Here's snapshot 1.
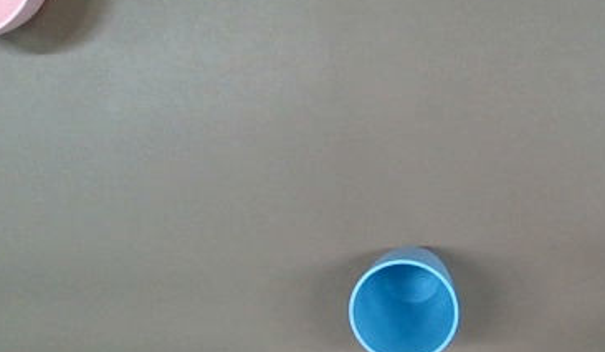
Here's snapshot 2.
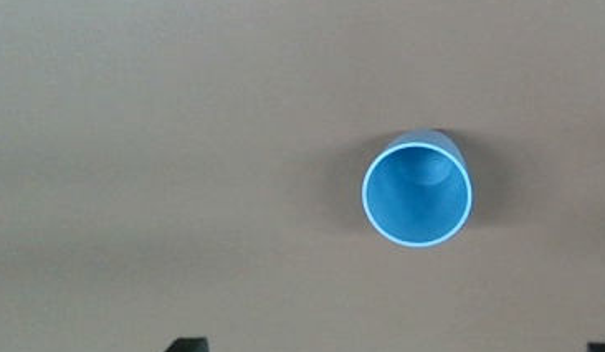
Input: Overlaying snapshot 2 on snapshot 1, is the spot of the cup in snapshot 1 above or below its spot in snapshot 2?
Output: below
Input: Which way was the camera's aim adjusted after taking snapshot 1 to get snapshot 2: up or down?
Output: down
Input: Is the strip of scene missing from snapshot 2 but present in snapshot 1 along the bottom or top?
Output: top
